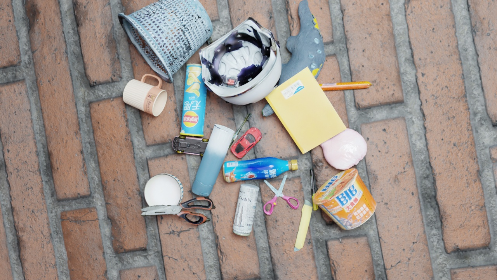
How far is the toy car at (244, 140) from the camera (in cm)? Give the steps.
Edges: (233, 154), (259, 130)
Actual span parallel to the image plane: about 10.7 cm
Apparent span = sqrt((259 - 233)^2 + (154 - 130)^2) = 35 px
Focal length: about 360 px
Depth = focal length * actual span / apparent span = 360 * 10.7 / 35 = 110.1 cm
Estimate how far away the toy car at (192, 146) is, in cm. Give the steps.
Edges: (172, 142), (206, 146)
Actual span parallel to the image plane: about 10.5 cm
Apparent span = sqrt((206 - 172)^2 + (146 - 142)^2) = 34 px
Depth = focal length * actual span / apparent span = 360 * 10.5 / 34 = 111.2 cm
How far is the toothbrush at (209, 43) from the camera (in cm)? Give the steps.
Edges: (211, 37), (226, 103)
Actual span parallel to the image plane: about 20.6 cm
Apparent span = sqrt((226 - 211)^2 + (103 - 37)^2) = 68 px
Depth = focal length * actual span / apparent span = 360 * 20.6 / 68 = 109.1 cm
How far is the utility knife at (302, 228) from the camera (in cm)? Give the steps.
Edges: (307, 200), (297, 251)
Actual span parallel to the image plane: about 15.5 cm
Apparent span = sqrt((307 - 297)^2 + (251 - 200)^2) = 52 px
Depth = focal length * actual span / apparent span = 360 * 15.5 / 52 = 107.3 cm
